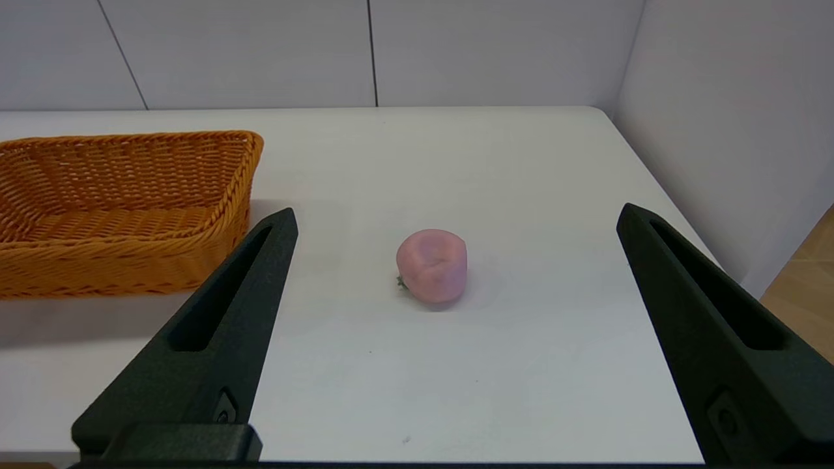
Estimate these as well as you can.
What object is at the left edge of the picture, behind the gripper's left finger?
A brown wicker basket

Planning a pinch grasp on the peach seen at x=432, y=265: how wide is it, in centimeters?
About 6 centimeters.

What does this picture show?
A gripper with two dark fingers is open over a white table that holds a pinkish, fruit-like object and a brown woven basket.

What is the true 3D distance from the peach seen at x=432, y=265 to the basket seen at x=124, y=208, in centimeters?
About 38 centimeters.

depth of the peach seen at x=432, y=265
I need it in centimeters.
About 34 centimeters.

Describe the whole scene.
A white table stands against pale panelled walls, with a rectangular brown woven basket on the left and a rounded pink fruit-like object near the middle. Two dark gripper fingers reach in from the lower left and right, with the pink object between them and nothing held. A bit of tan floor shows at the far right.

